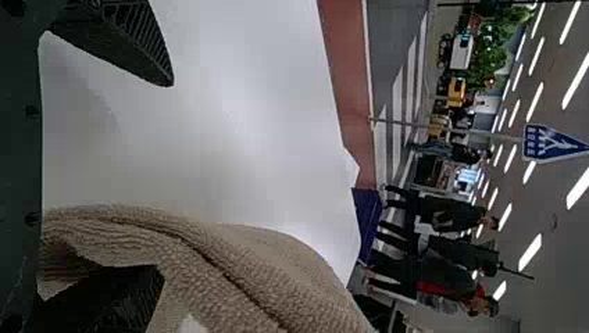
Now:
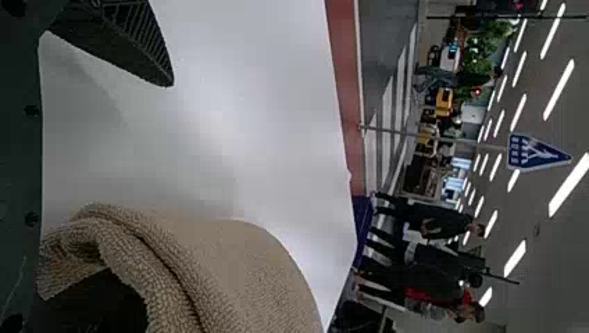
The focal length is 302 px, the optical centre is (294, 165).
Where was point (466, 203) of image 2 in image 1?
[479, 195]
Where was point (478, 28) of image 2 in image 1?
[493, 14]
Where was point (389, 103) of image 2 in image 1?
[399, 94]
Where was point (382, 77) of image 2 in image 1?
[392, 68]
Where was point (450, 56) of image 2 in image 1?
[463, 44]
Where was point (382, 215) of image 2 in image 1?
[393, 208]
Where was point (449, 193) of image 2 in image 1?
[462, 185]
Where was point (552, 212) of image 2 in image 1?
[570, 205]
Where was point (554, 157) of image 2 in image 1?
[574, 147]
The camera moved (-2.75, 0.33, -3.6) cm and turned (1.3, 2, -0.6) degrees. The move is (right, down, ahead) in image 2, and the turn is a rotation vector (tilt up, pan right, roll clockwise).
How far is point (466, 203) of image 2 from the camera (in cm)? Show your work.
In image 1: (479, 195)
Lens distortion: small
With the camera's turn undone = (479, 195) rotated by (-1.3, -2, 0.6) degrees = (465, 203)
Parallax in x = 465 - 466 = -1 px, too small to triangulate
Estimated depth: about 736.5 cm
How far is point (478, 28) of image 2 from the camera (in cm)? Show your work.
In image 1: (493, 14)
Lens distortion: small
With the camera's turn undone = (493, 14) rotated by (-1.3, -2, 0.6) degrees = (478, 28)
Parallax in x = 478 - 478 = 0 px, too small to triangulate
Estimated depth: about 684.4 cm
